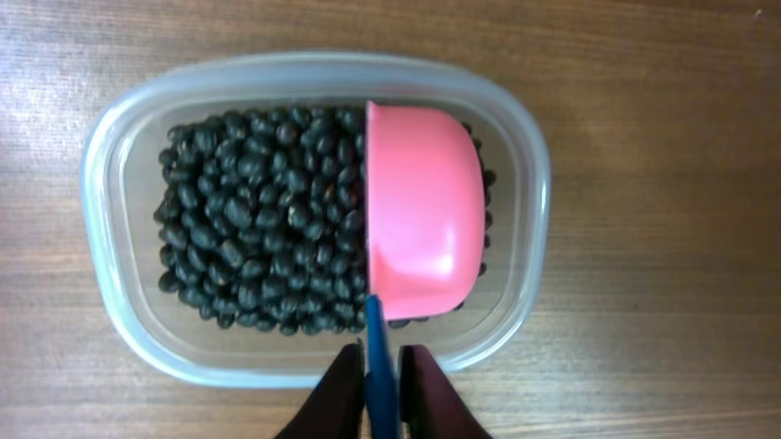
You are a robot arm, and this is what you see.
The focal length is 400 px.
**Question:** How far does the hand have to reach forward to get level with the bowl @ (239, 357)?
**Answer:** 48 mm.

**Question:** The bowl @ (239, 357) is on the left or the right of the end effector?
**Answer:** Left.

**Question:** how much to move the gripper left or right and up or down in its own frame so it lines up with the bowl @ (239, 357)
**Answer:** Left 59 mm / down 45 mm.

